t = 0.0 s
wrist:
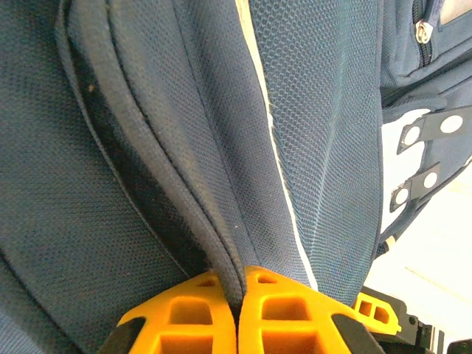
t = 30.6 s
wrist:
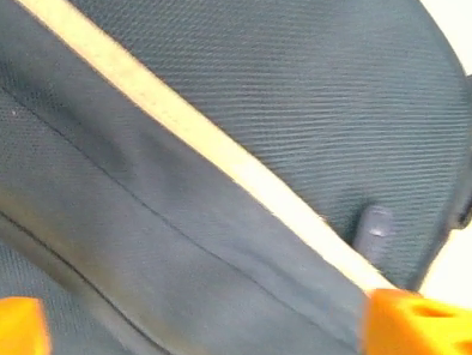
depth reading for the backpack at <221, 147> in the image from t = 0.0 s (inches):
3
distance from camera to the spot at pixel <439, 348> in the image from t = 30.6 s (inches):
3
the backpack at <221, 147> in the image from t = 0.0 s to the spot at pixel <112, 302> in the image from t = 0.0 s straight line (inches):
2
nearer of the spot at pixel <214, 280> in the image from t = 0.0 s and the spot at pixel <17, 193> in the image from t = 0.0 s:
spot at pixel <17, 193> in the image from t = 0.0 s
